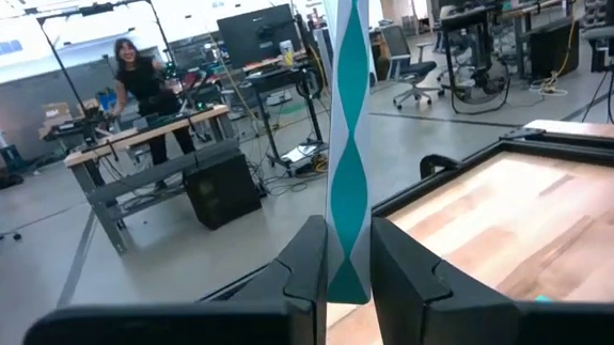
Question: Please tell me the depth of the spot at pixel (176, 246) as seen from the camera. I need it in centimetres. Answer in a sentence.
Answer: In camera coordinates, the spot at pixel (176, 246) has a depth of 275.1 centimetres.

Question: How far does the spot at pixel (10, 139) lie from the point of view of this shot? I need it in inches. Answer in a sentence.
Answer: The spot at pixel (10, 139) lies at roughly 184.2 inches from the camera.

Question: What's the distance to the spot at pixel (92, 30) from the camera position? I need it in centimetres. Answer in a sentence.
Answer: Relative to the camera, the spot at pixel (92, 30) sits at a depth of 419.1 centimetres.

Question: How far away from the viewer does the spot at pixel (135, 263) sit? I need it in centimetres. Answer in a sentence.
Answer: The spot at pixel (135, 263) sits 267.9 centimetres from the camera.

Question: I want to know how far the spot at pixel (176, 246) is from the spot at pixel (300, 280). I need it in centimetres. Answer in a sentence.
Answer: The Euclidean distance from the spot at pixel (176, 246) to the spot at pixel (300, 280) measures 292.8 centimetres.

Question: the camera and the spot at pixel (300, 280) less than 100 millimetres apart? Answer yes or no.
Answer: Yes

